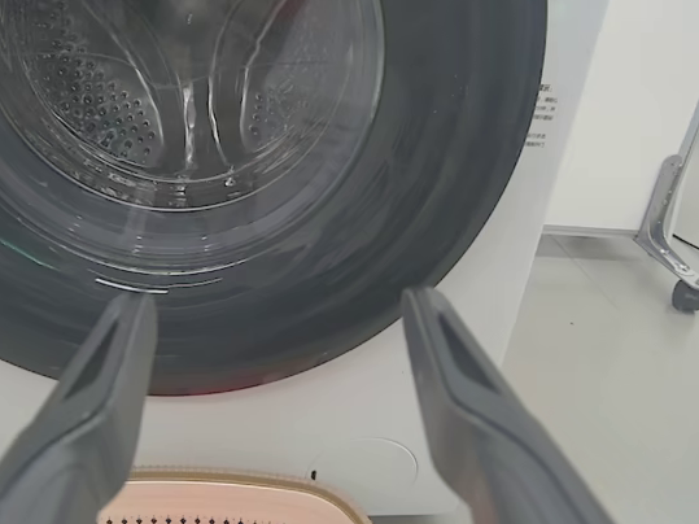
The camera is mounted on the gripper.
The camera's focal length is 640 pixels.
Of the spot at 654,148 and the spot at 346,250, the one in front from the camera's view is the spot at 346,250.
The depth of the spot at 690,378 is 38 inches.
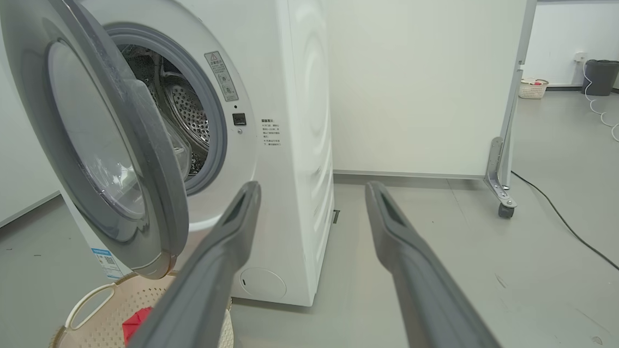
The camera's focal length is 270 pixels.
Of the dark bin at 603,76 and the white washing machine at 292,150, the one in front from the camera's view is the white washing machine.
The depth of the small basket at 534,87 is 108 inches.
